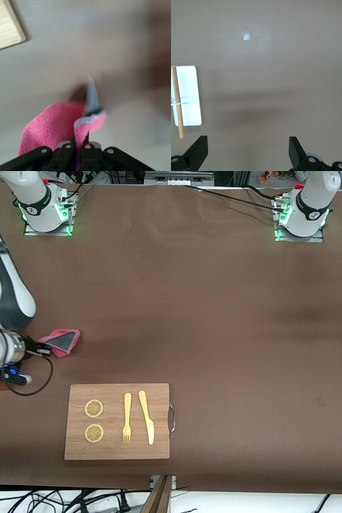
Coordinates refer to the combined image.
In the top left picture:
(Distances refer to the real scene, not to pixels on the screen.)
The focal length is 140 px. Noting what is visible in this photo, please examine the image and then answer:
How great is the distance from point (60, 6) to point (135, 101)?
21.6 cm

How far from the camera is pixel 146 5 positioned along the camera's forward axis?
199mm

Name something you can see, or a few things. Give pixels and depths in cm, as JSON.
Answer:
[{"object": "cloth", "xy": [53, 126], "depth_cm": 16.4}]

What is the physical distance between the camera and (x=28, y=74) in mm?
255

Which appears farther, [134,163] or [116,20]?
[116,20]

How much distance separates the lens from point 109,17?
0.208m

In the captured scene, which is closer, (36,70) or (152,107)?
(36,70)

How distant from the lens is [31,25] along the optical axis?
218mm

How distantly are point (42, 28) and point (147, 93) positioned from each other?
22.3 cm

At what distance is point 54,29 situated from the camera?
21.9 cm

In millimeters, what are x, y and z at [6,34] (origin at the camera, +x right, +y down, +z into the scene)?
(-121, -78, 217)

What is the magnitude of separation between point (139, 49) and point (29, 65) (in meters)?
0.192

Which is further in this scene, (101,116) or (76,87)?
(76,87)

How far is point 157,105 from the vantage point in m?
0.278

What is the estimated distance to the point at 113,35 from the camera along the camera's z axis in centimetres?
22.0

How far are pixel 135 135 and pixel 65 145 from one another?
249mm

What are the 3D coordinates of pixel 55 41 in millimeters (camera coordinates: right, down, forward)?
(-49, -71, 228)

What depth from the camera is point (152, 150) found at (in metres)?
0.339
